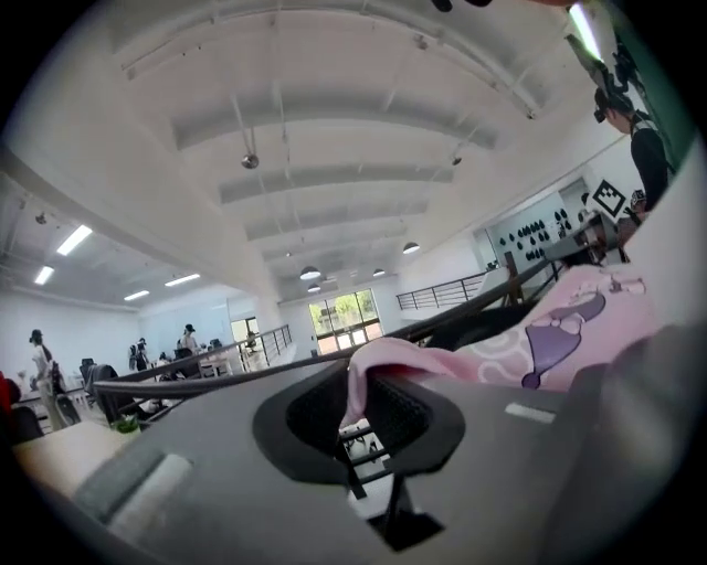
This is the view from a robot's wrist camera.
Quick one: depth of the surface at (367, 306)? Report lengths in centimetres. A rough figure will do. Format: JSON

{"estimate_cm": 766}

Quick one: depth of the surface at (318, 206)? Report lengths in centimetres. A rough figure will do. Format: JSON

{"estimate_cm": 406}

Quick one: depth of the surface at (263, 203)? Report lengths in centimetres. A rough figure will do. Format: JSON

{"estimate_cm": 323}

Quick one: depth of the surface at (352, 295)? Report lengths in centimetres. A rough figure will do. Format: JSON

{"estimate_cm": 763}

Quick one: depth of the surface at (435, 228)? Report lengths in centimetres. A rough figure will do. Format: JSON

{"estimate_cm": 521}

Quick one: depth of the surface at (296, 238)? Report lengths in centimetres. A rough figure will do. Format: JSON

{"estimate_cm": 502}

